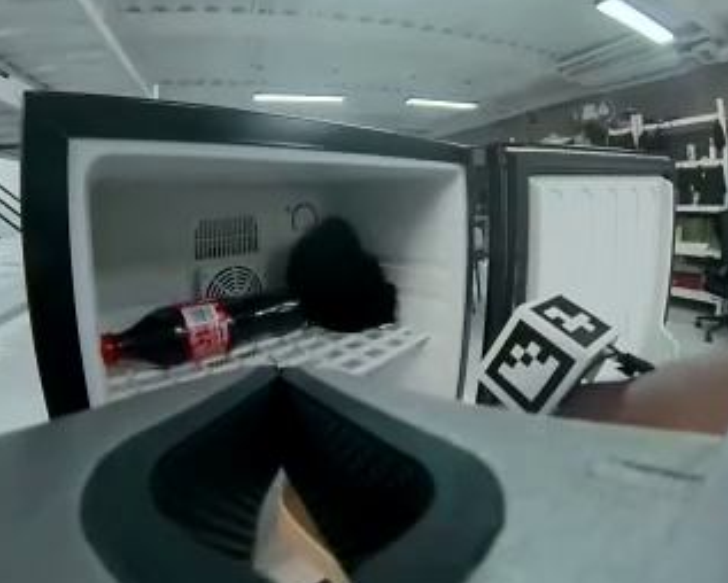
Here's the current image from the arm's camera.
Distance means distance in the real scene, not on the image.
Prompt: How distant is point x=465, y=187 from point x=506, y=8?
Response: About 342cm

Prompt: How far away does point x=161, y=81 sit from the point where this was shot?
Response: About 326cm

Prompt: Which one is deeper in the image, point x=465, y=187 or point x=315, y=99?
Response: Point x=315, y=99

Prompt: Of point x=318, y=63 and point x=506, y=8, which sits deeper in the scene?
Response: Point x=318, y=63

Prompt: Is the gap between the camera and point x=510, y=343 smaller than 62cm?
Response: Yes

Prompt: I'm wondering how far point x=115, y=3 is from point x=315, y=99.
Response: About 268cm

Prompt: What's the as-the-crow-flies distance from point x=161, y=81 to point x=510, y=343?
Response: About 474cm

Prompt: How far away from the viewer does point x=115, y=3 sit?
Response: About 165cm

